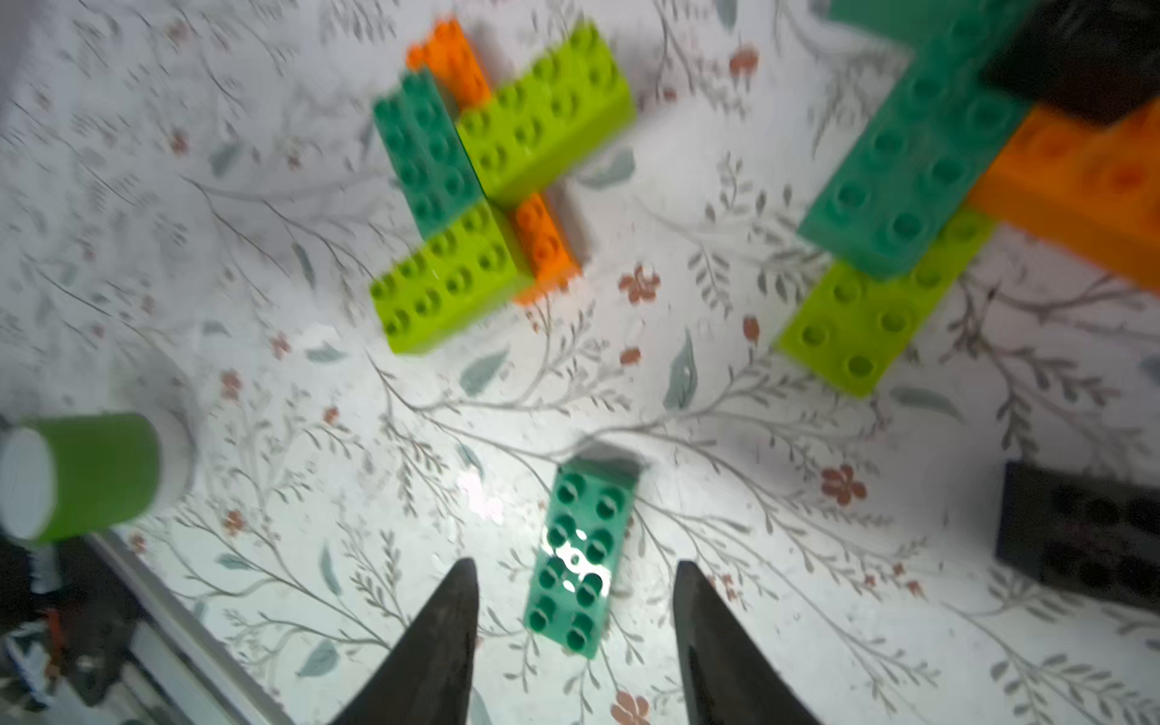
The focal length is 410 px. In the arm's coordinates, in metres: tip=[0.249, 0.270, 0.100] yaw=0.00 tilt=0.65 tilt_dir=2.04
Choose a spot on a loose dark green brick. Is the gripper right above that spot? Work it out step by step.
Loose dark green brick: pixel (580, 552)
Where the gripper would land: (632, 513)
Offset right in the image ≈ -0.021 m
Offset up in the image ≈ -0.016 m
Image right, in the arm's axes = (cos(yaw), sin(yaw)) = (cos(0.00), sin(0.00)) = (1.000, 0.000)
Image up, in the arm's axes = (-sin(yaw), cos(yaw)) = (0.000, 1.000)
Move = offset right * image right + offset up * image up = -0.021 * (1.000, 0.000) + (-0.016) * (0.000, 1.000) = (-0.021, -0.016) m
Target = tip + move = (0.249, 0.270) + (-0.021, -0.016) = (0.228, 0.254) m
Length of the move = sqrt((-0.021)^2 + (-0.016)^2) = 0.026 m
Lined up (within 0.02 m)? 0.026 >= 0.02, so no
